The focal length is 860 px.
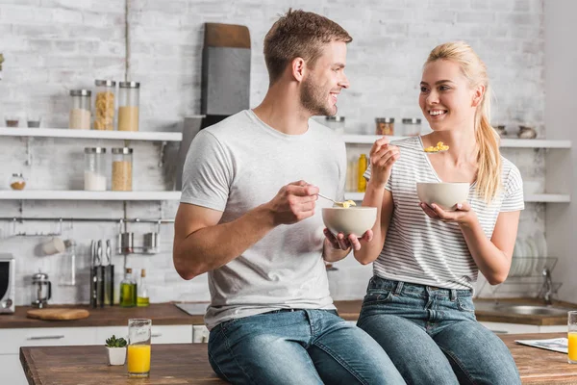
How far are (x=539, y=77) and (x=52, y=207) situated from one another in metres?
3.12

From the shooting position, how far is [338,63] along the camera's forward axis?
2611mm

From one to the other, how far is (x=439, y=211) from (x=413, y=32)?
9.68ft

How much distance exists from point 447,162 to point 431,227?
0.84 ft

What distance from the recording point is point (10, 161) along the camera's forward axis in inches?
181

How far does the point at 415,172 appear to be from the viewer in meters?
2.82

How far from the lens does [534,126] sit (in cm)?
549

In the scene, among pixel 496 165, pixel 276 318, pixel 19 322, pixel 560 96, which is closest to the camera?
pixel 276 318

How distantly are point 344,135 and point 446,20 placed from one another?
3.50 feet

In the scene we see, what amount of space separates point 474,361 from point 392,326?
0.25m

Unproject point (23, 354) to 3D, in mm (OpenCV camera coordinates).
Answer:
(-829, 507, 2699)

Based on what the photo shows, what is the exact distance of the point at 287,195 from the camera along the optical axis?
2.19m

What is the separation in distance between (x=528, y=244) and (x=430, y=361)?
127 inches

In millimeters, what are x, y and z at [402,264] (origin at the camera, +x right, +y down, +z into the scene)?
(365, 229, 2764)

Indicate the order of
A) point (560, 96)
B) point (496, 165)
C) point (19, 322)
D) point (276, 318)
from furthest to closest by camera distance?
point (560, 96) > point (19, 322) > point (496, 165) > point (276, 318)

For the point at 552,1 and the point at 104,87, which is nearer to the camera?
the point at 104,87

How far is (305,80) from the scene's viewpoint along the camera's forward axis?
261cm

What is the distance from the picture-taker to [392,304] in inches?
107

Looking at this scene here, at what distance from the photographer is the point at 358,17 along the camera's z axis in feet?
17.0

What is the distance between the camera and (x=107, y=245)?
15.5 feet

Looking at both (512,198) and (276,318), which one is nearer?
(276,318)

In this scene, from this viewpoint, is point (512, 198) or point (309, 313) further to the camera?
point (512, 198)

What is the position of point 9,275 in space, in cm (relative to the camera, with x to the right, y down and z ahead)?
(-139, 42, 430)
